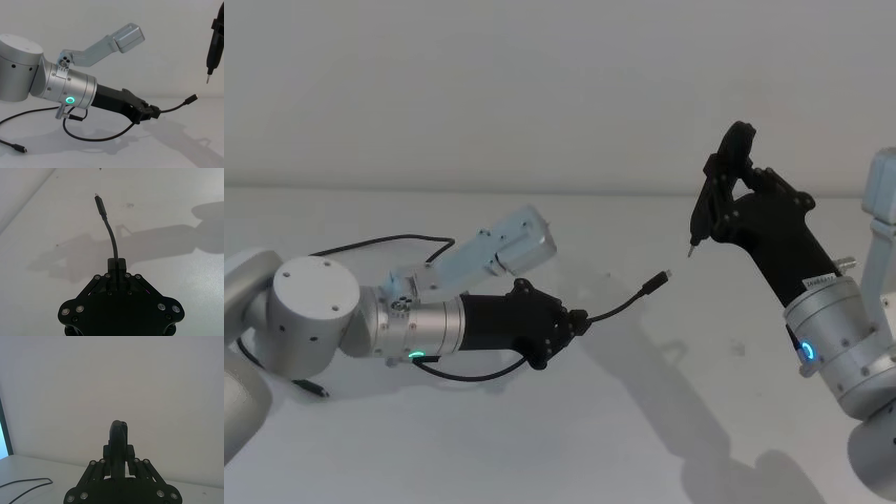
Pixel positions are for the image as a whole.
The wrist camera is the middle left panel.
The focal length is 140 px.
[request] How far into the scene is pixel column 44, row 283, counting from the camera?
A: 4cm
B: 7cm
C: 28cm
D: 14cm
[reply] C
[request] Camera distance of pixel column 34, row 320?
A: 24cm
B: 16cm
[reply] A
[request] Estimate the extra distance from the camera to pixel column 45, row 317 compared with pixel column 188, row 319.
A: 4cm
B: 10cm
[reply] A
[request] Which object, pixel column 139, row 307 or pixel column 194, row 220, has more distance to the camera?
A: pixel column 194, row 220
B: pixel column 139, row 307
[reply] A
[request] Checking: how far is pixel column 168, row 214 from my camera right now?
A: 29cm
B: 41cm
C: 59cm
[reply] A
